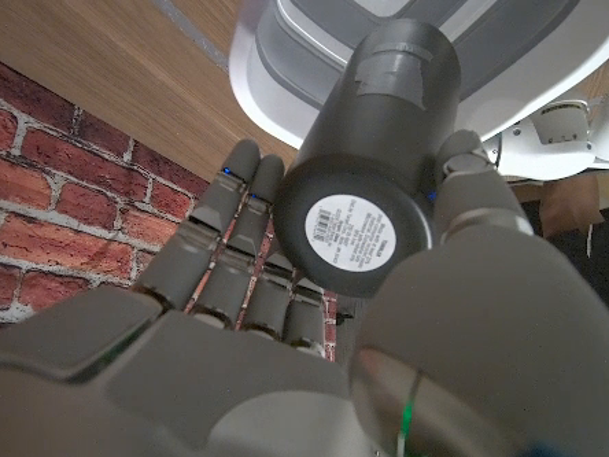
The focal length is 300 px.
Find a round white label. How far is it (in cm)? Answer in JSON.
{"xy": [349, 228], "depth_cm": 10.9}
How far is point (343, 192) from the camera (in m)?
0.103
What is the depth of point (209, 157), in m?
0.645
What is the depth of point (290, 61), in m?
0.285
